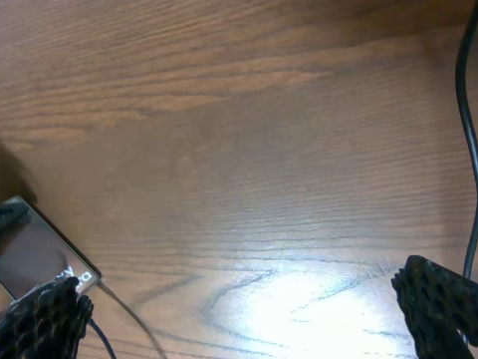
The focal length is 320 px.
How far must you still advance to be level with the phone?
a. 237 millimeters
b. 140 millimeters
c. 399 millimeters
a. 237 millimeters
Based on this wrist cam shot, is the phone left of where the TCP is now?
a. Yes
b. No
a. Yes
